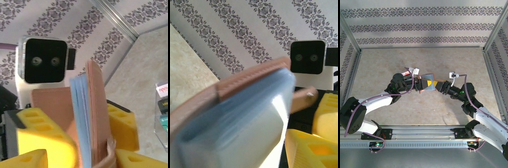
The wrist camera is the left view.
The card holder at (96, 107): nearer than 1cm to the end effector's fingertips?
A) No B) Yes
A

